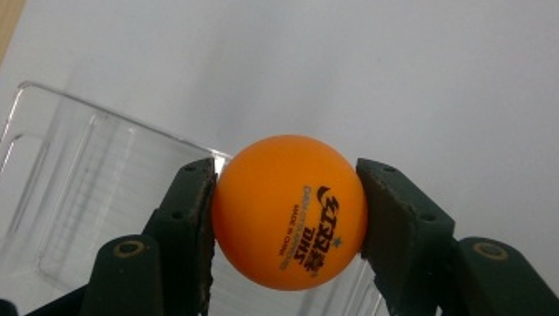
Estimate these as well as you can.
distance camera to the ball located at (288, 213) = 70 millimeters
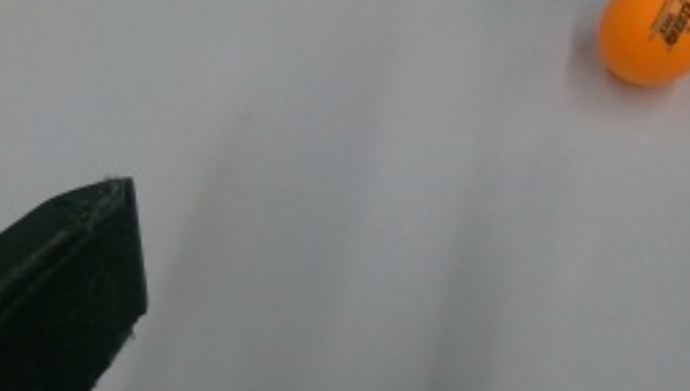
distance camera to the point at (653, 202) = 214 millimeters
